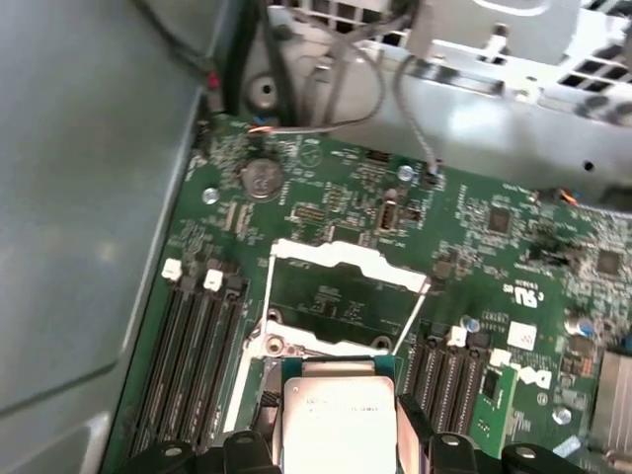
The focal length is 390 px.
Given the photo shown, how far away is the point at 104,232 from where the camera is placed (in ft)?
0.487

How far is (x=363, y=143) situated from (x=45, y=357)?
0.174 m

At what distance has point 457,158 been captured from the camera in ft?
0.713

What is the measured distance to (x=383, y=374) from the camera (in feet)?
0.490

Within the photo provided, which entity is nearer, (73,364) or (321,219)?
(73,364)

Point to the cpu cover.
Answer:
(341, 259)

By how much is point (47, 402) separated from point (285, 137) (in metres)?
0.154

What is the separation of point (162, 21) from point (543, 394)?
23.8cm

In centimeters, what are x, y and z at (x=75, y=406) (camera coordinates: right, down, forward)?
(-9.8, 6.7, 15.7)

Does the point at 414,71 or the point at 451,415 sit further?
the point at 414,71

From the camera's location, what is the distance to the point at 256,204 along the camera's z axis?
20.1cm

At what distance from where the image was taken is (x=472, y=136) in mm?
219

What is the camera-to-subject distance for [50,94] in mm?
106

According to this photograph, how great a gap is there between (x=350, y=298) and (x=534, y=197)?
108mm

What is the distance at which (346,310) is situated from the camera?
0.640ft

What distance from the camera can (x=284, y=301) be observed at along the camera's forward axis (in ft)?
0.643

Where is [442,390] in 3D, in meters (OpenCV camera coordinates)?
(0.061, 0.071, 0.187)
